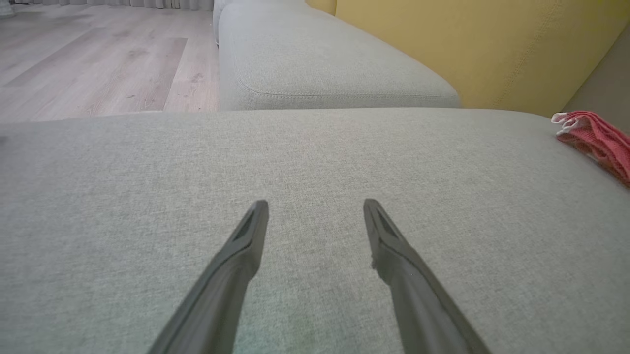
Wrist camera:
Q1. Estimate the camera's range to the point at (173, 101). Use mm. Roughly is fine. Say it as you would aloud.
A1. One thousand forty-six millimetres.

Q2. Am I right that the point at (525, 23) is closer to the camera than the point at (78, 185), or not? (yes/no)
A2. No.

Q3. please estimate depth for the point at (217, 97)
Use mm. Roughly is fine. Say it as you would aloud.
A3. One thousand one hundred twenty millimetres.

Q4. Would you say the point at (238, 53) lies more than 940 millimetres from where the camera is? (yes/no)
A4. No.

Q5. Measure the point at (238, 53) to the point at (173, 101), straight line. Use mm. Roughly is fine. Say it as you would aloud.
A5. Six hundred sixty-five millimetres.

Q6. Depth to the point at (87, 88), please. Use mm. Roughly is fine. Say it as you would aloud.
A6. One thousand forty millimetres.

Q7. What's the distance to the point at (530, 340) from the camera position? Use mm. Roughly is fine. Say it as you would aloud.
A7. One hundred twenty-three millimetres.

Q8. Using depth, how far is the point at (530, 340) from the point at (78, 185)? Use mm. Roughly is fine. Say it as you would aloud.
A8. Two hundred ninety-seven millimetres.

